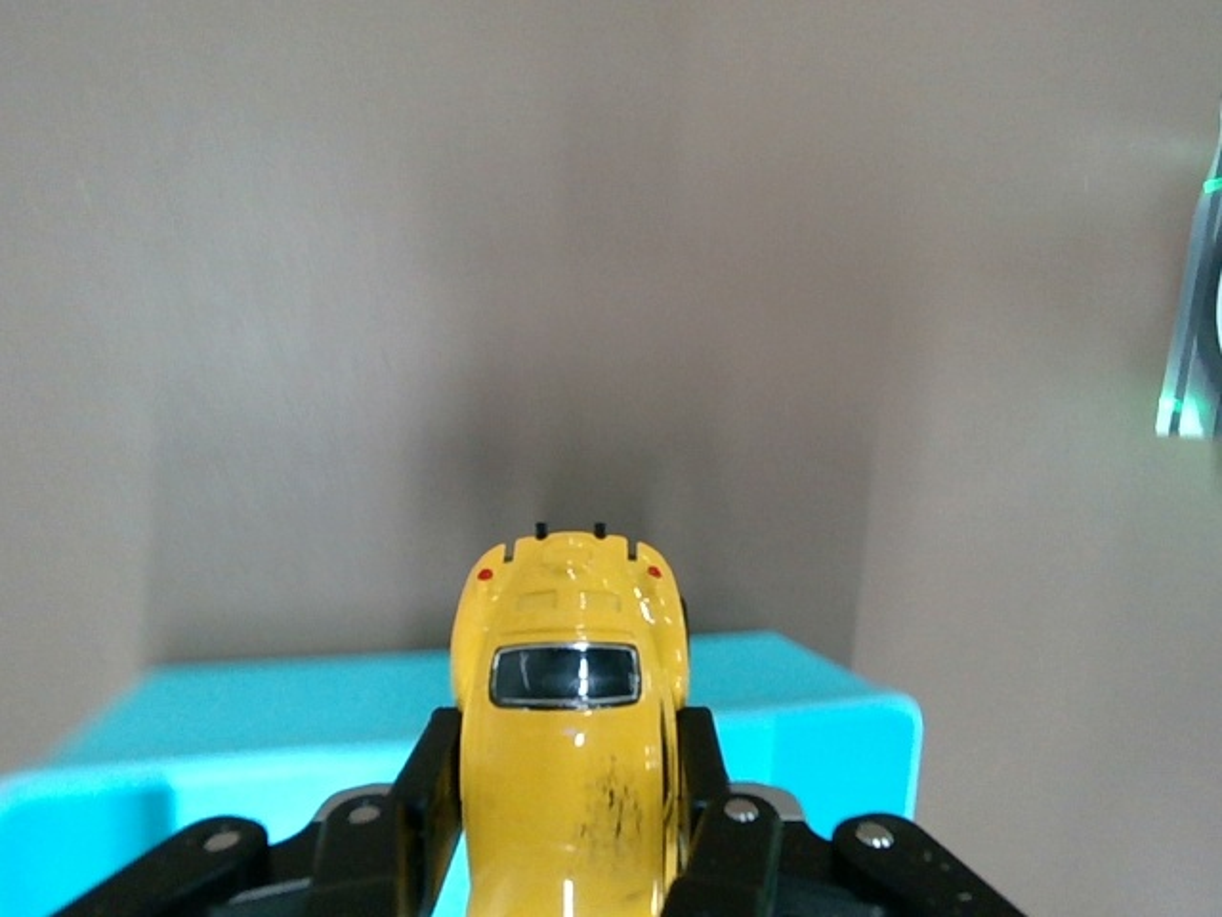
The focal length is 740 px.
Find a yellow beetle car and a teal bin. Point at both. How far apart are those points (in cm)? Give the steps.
Yellow beetle car: pixel (569, 629), depth ≈ 12.8 cm
Teal bin: pixel (252, 740), depth ≈ 24.2 cm
Gap in the image plane ≈ 12.8 cm
Depth gap = 24.2 − 12.8 = 11.4 cm
Distance = √(gap in the image plane² + depth gap²) = √(12.8² + 11.4²) = 17.1 cm
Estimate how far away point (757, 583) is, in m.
0.38
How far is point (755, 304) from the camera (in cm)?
36.0
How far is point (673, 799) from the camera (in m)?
0.13
